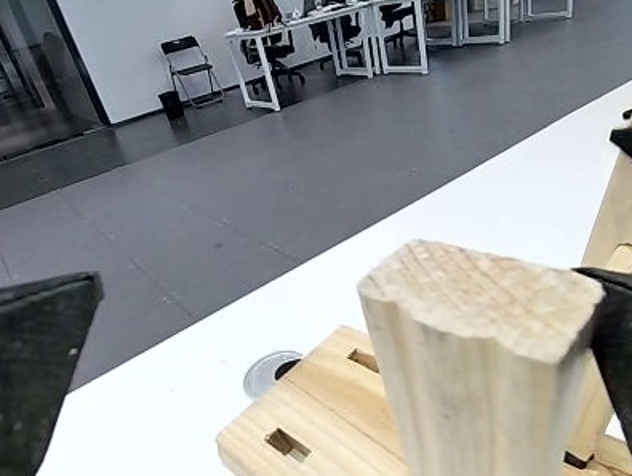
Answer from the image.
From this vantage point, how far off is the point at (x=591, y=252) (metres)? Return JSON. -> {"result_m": 0.224}
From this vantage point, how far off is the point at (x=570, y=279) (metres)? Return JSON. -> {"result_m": 0.090}
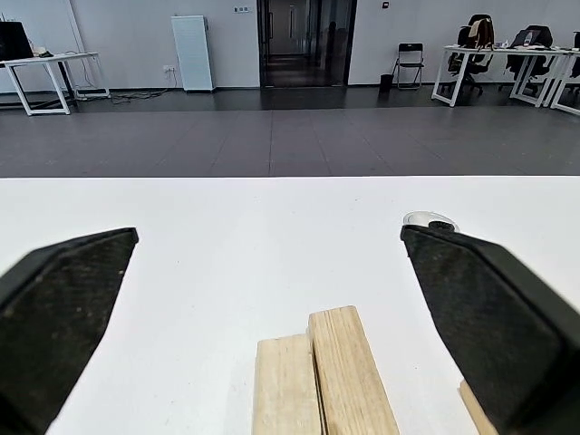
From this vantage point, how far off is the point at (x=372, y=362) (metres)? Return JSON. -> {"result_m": 0.170}
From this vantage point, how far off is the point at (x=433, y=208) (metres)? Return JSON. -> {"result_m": 0.375}
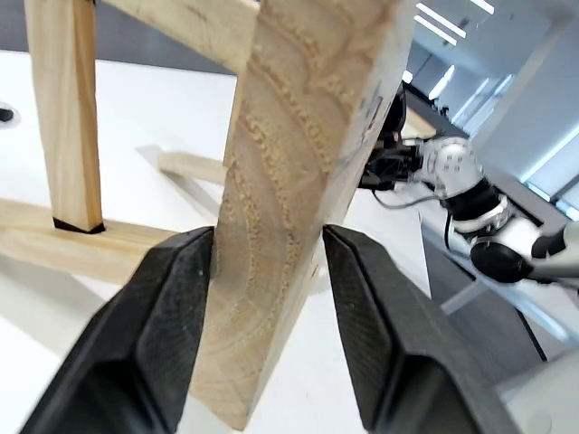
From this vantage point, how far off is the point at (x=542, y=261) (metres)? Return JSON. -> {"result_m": 0.353}
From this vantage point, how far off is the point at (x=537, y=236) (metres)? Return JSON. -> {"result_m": 0.373}
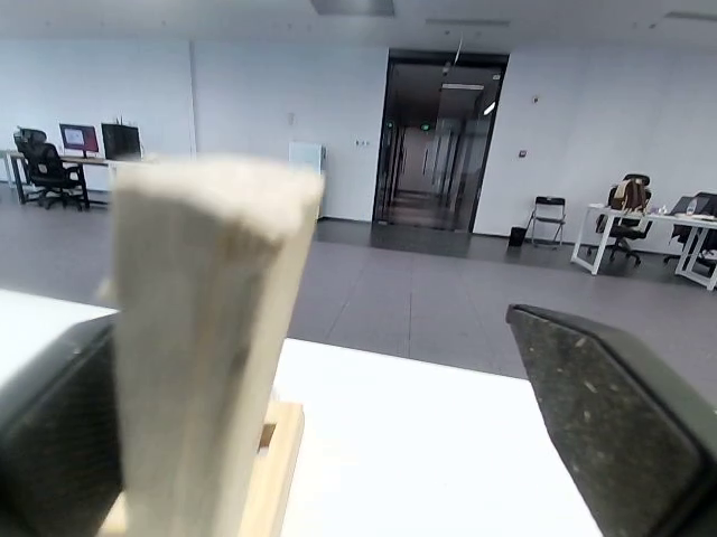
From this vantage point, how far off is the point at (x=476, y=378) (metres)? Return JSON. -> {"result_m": 0.413}
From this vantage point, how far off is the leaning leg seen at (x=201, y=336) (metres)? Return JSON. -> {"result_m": 0.055}
